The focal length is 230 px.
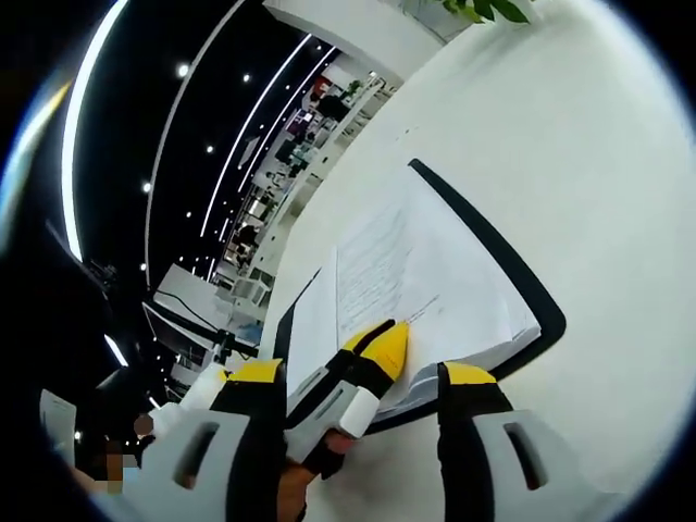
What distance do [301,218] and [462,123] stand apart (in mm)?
867

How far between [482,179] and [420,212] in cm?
7.6

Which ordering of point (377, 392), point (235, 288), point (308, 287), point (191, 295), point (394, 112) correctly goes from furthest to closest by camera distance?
point (191, 295)
point (235, 288)
point (394, 112)
point (308, 287)
point (377, 392)

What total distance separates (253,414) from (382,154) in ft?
1.721

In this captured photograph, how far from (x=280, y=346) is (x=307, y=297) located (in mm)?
143

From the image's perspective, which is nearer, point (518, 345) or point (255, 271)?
point (518, 345)

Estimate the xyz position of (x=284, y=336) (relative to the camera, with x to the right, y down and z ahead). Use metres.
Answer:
(-0.162, 0.154, 0.474)

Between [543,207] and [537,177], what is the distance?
3.1cm

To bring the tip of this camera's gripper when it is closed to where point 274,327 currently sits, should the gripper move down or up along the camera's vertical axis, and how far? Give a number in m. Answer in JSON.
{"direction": "down", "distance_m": 0.106}

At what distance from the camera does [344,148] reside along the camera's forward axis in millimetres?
2188

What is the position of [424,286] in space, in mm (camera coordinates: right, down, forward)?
(54, 16, 180)

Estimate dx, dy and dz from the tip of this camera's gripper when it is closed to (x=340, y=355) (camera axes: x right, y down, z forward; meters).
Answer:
(-0.018, 0.012, 0.057)

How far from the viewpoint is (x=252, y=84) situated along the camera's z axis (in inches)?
121.73

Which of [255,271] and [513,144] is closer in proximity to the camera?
[513,144]

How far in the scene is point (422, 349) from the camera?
15.1 centimetres

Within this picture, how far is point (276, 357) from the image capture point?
1.505 feet

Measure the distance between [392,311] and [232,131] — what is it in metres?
5.282

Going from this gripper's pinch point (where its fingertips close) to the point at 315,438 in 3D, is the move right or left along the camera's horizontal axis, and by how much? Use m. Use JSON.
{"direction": "left", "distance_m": 0.028}

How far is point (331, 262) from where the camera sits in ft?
1.288

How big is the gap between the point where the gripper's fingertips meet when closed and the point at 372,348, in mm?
31

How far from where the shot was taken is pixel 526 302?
11.1cm

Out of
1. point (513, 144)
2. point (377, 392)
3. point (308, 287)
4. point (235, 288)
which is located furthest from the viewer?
point (235, 288)

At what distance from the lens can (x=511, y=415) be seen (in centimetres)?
6.9

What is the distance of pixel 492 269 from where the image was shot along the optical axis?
13.2cm

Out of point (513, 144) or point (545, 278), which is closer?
point (545, 278)

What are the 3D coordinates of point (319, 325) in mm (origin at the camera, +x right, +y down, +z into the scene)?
(-56, 87, 329)

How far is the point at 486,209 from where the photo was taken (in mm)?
171
